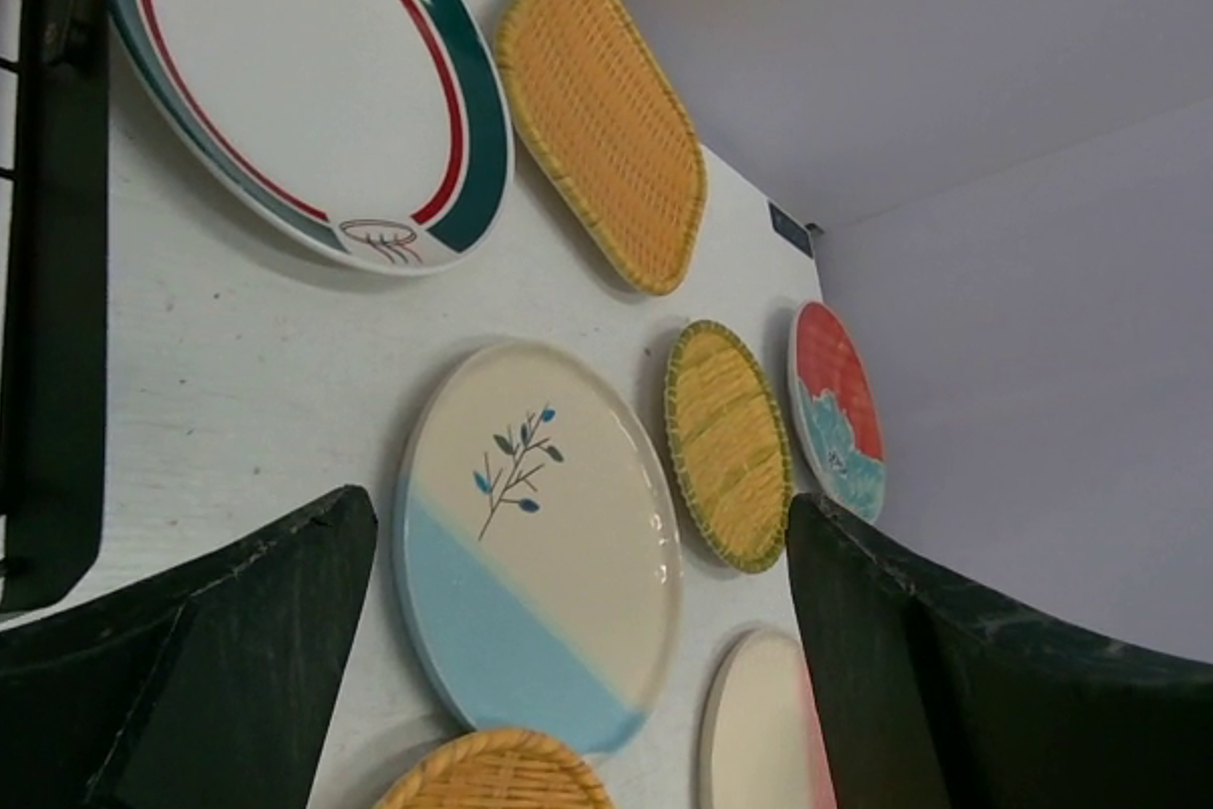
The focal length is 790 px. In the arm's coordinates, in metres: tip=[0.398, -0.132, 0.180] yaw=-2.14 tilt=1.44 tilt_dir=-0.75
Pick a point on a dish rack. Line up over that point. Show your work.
Dish rack: pixel (49, 449)
Going straight down, the gripper lands at: (147, 615)
Gap right in the picture ≈ -0.051 m
Gap up in the picture ≈ 0.024 m
Picture right, in the arm's axes = (cos(yaw), sin(yaw)) = (cos(-2.14), sin(-2.14)) = (-0.539, -0.842)
Picture up, in the arm's axes = (-sin(yaw), cos(yaw)) = (0.842, -0.539)
Move = gap right · picture right + gap up · picture up = -0.051 · (-0.539, -0.842) + 0.024 · (0.842, -0.539) = (0.048, 0.030) m
New position = tip + move = (0.398, -0.132) + (0.048, 0.030) = (0.446, -0.102) m
Distance to move = √(0.048² + 0.030²) = 0.057 m
Lined up before the move (within 0.02 m)? 0.057 ≥ 0.02, so no
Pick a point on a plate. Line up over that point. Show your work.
Plate: pixel (312, 59)
Going straight down, the gripper lands at: (147, 615)
Gap right in the picture ≈ 0.005 m
Gap up in the picture ≈ 0.242 m
Picture right, in the arm's axes = (cos(yaw), sin(yaw)) = (cos(-2.14), sin(-2.14)) = (-0.539, -0.842)
Picture up, in the arm's axes = (-sin(yaw), cos(yaw)) = (0.842, -0.539)
Move = gap right · picture right + gap up · picture up = 0.005 · (-0.539, -0.842) + 0.242 · (0.842, -0.539) = (0.201, -0.135) m
New position = tip + move = (0.398, -0.132) + (0.201, -0.135) = (0.599, -0.267) m
Distance to move = √(0.201² + (-0.135)²) = 0.242 m
Lined up before the move (within 0.02 m)? 0.242 ≥ 0.02, so no
